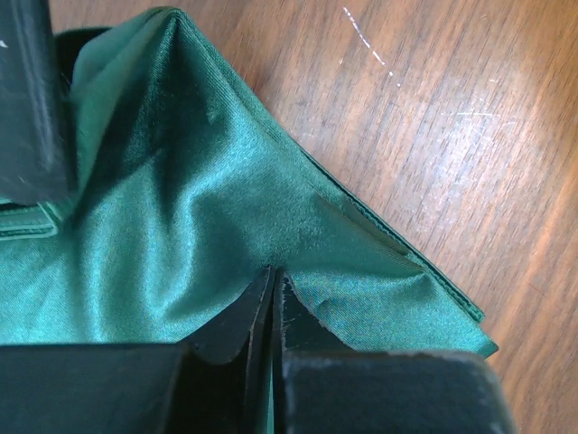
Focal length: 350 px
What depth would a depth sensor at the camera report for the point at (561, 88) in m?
0.135

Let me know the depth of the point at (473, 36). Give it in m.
0.135

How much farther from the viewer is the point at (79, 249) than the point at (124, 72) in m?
0.031

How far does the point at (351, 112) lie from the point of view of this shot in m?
0.143

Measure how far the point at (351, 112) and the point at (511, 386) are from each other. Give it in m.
0.138

